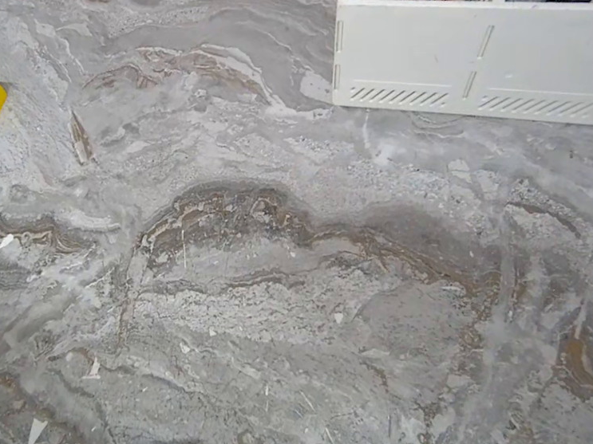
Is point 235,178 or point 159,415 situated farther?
point 235,178

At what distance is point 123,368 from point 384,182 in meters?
0.21

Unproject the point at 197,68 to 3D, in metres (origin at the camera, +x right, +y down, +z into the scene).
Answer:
(-0.083, -0.117, 0.427)

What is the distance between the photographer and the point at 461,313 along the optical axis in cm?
34.1

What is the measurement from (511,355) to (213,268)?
0.581ft

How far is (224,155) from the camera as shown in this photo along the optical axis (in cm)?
39.1

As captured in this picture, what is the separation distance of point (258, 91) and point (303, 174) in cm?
7.8

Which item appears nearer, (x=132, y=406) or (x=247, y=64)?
(x=132, y=406)

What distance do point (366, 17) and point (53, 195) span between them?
0.25 meters

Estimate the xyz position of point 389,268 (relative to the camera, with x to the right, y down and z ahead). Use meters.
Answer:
(0.053, 0.026, 0.353)

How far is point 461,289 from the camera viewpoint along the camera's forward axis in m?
0.35

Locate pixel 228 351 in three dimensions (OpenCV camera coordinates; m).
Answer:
(-0.045, 0.075, 0.331)

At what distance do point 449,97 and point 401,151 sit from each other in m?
0.04

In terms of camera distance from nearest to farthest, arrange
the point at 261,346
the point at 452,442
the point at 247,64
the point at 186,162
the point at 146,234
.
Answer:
the point at 452,442 → the point at 261,346 → the point at 146,234 → the point at 186,162 → the point at 247,64

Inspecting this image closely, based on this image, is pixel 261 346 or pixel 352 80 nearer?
pixel 261 346

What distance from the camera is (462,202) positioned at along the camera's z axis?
37.1 centimetres

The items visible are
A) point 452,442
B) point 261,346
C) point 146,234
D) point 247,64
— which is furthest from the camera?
point 247,64

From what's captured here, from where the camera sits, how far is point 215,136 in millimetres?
399

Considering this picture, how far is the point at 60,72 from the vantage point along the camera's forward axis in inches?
17.03

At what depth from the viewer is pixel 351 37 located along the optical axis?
1.134 feet

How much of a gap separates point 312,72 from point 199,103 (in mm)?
89

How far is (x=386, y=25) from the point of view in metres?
0.34

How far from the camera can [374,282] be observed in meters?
0.35
